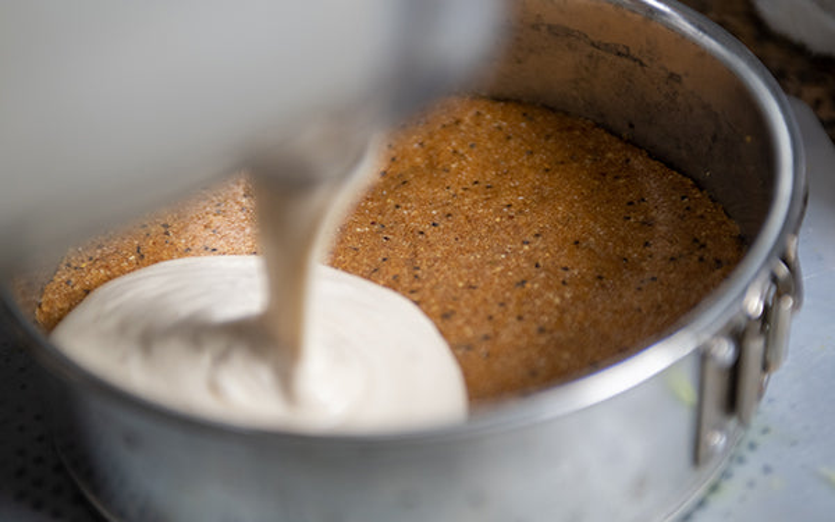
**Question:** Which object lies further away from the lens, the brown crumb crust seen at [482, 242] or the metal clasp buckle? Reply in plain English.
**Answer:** The brown crumb crust.

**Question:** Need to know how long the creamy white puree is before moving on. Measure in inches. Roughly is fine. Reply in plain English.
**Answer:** 4 in.

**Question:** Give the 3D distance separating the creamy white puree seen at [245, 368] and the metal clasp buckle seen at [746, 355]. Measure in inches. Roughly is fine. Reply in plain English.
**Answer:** My estimate is 5 in.

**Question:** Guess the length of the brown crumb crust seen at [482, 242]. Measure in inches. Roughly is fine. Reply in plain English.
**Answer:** Best guess, 8 in.

